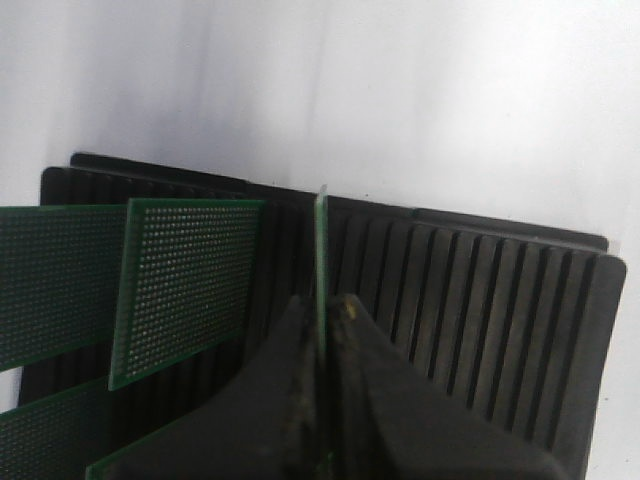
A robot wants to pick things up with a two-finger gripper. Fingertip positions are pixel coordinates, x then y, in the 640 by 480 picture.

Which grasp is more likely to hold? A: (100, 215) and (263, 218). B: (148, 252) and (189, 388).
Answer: A

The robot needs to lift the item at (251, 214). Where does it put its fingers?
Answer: [[94, 267], [254, 293]]

